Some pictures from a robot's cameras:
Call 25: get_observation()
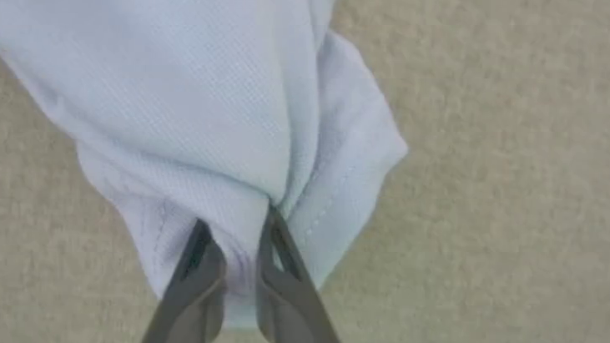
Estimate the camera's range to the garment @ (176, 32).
0.091 meters
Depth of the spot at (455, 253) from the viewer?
0.139 meters
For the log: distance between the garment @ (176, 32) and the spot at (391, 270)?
0.096 meters
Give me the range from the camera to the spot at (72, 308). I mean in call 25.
0.117 meters
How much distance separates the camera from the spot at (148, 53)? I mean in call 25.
0.088 meters
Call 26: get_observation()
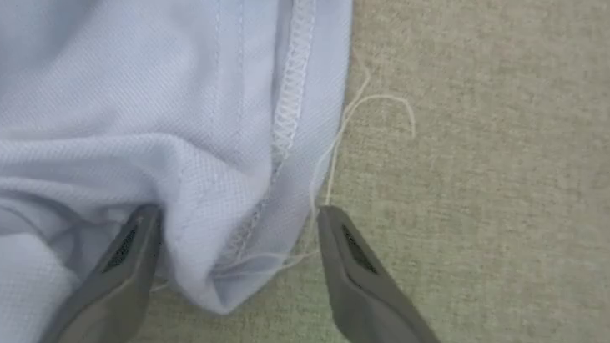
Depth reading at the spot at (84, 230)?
0.097 meters
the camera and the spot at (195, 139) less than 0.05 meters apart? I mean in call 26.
nope
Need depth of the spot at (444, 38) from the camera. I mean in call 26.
0.141 meters
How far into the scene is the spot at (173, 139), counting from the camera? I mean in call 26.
0.095 meters
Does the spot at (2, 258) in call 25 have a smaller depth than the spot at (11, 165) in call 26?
nope
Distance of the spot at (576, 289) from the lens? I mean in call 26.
0.138 meters
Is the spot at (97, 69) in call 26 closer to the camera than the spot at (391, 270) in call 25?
yep
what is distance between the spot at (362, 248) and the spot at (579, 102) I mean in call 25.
0.083 meters
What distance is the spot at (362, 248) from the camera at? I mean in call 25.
0.132 meters
